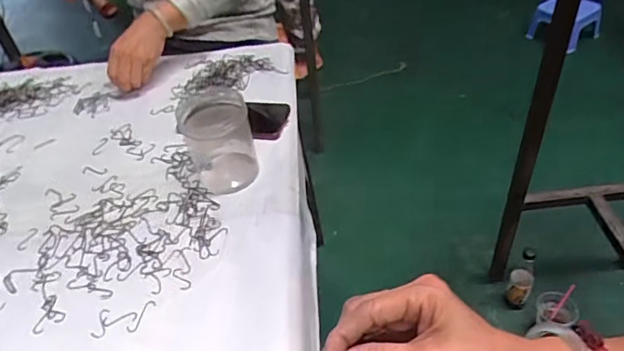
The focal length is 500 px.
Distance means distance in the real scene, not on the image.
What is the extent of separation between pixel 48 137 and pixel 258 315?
50.5 cm

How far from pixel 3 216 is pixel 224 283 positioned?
351 millimetres

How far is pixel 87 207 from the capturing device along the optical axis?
0.683 metres

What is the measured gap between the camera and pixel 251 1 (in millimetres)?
1102

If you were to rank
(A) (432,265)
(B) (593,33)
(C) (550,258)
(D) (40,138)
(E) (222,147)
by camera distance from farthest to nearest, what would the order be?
(B) (593,33) → (A) (432,265) → (C) (550,258) → (D) (40,138) → (E) (222,147)

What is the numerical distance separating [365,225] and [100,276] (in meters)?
1.180

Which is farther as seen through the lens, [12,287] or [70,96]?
[70,96]

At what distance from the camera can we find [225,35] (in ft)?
3.509

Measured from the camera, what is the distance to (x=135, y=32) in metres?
0.849

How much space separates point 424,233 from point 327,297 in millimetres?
409

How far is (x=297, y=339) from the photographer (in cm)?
52.4

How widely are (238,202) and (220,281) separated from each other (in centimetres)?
12.4

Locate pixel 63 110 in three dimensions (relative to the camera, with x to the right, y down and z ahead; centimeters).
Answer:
(-42.6, -11.1, 85.6)

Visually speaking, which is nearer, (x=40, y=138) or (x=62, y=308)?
(x=62, y=308)

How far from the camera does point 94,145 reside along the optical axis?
2.551 feet

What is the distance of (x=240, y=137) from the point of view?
2.272 ft

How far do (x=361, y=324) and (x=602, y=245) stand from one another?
1417 millimetres

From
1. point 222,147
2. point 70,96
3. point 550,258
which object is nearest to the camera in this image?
point 222,147

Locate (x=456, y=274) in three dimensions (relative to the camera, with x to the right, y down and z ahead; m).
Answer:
(0.431, 0.295, 1.489)

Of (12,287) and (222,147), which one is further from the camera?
(222,147)

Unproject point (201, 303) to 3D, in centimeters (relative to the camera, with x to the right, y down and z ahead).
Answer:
(-12.2, 14.0, 54.8)

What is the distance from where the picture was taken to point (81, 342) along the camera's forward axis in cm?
53.4

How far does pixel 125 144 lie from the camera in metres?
0.778
